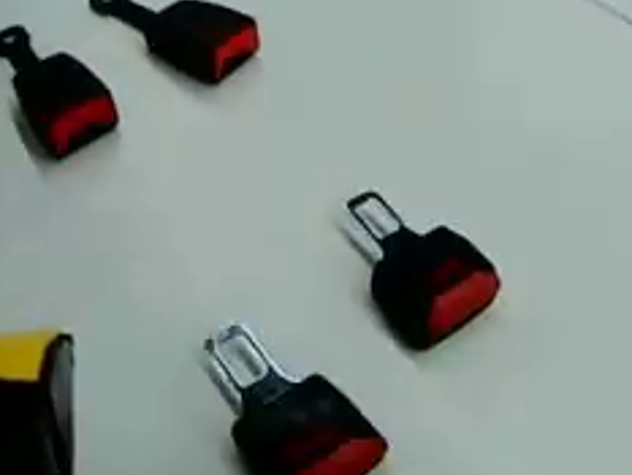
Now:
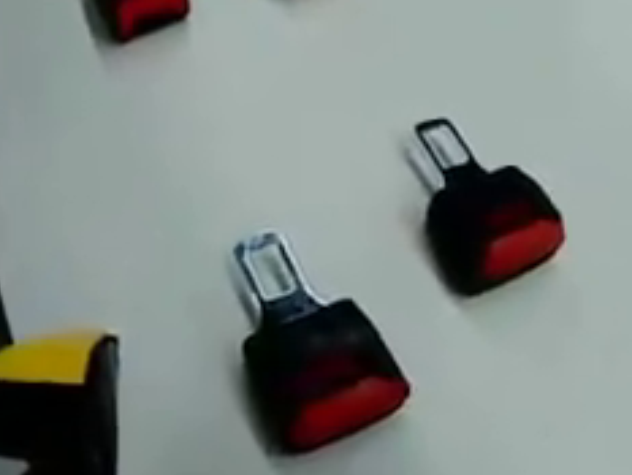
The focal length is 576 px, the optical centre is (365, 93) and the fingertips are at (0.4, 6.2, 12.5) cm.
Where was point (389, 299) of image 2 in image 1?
[352, 367]
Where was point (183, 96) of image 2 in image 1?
[124, 204]
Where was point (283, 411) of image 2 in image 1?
out of view
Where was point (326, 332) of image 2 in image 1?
[303, 406]
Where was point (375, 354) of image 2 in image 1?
[350, 418]
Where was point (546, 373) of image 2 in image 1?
[507, 410]
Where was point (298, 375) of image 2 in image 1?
[285, 448]
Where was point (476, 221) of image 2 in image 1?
[417, 282]
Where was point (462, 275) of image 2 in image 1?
[413, 333]
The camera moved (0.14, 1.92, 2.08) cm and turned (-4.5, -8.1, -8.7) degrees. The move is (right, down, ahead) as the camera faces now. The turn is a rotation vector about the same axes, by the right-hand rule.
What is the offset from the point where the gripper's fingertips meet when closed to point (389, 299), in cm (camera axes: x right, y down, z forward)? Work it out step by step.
Same point in image 1: (352, 367)
Lens distortion: too large to triangulate
Depth by eye ≈ 22.9 cm
Right of the camera ≈ 1.0 cm
Down from the camera ≈ 8.6 cm
From the fingertips = (right, down, depth) − fingertips = (1.0, 8.6, 22.9) − (0.4, 6.2, 12.5) = (0.6, 2.4, 10.4) cm
Between the fingers? no
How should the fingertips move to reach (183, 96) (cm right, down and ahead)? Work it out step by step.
Same point in image 1: (124, 204)
Lens distortion: too large to triangulate
Depth by eye ≈ 29.0 cm
Right of the camera ≈ -9.5 cm
Down from the camera ≈ 0.1 cm
From the fingertips = (right, down, depth) − fingertips = (-9.5, 0.1, 29.0) − (0.4, 6.2, 12.5) = (-9.9, -6.1, 16.5) cm
Between the fingers? no
